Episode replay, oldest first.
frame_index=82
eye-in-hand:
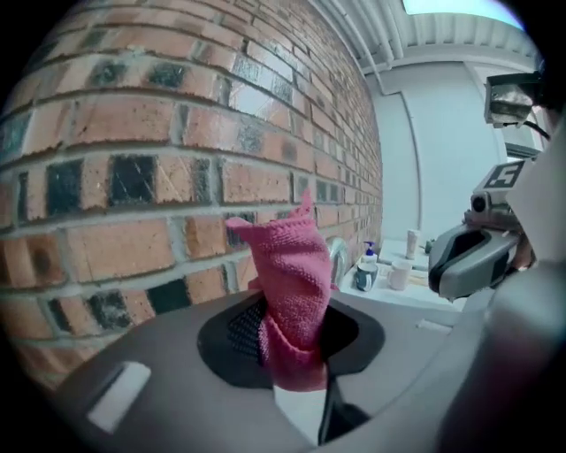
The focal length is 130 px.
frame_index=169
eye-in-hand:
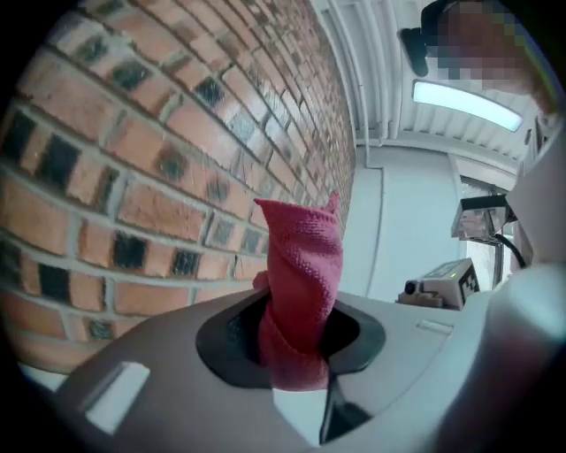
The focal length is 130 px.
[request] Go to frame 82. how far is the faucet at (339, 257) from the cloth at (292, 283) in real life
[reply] 17 cm.
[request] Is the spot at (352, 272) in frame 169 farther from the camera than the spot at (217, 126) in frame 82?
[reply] Yep.
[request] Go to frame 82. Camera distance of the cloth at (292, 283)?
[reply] 7 cm.
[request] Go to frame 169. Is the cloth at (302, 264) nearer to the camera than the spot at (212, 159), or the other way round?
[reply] The cloth at (302, 264).
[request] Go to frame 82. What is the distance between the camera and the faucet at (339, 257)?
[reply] 21 cm.
